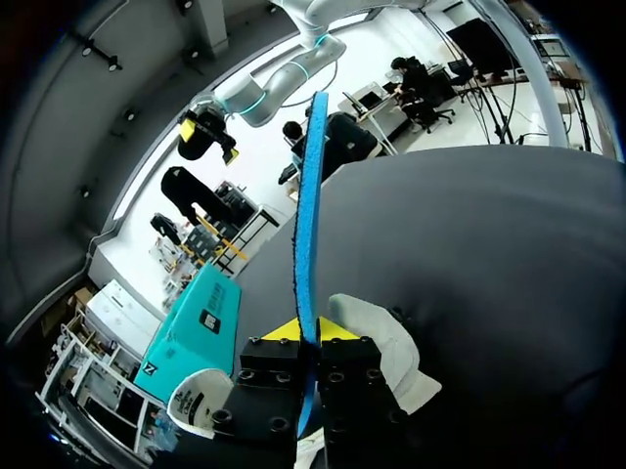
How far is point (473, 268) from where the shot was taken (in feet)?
0.55

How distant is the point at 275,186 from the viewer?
3052 millimetres

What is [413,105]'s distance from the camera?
2364 millimetres

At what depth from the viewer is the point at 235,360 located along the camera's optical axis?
0.37 meters

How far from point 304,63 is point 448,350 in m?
0.78

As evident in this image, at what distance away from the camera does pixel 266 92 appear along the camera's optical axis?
1.603 feet

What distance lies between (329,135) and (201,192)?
1.42m

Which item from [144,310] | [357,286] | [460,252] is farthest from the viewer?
[144,310]

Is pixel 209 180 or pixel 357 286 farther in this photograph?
pixel 209 180

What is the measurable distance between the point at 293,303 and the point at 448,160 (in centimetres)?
42.6

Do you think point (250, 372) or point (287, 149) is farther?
point (287, 149)

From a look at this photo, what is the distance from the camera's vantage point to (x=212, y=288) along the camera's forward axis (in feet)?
1.79

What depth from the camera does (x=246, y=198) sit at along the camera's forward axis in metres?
2.66

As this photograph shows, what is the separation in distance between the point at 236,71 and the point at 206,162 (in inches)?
59.36

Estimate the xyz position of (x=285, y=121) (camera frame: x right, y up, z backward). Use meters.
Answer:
(-0.407, 1.834, -2.822)

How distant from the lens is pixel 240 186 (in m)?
2.93

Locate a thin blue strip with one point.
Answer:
(309, 196)

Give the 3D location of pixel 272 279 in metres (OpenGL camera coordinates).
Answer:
(-0.107, -0.111, -0.554)
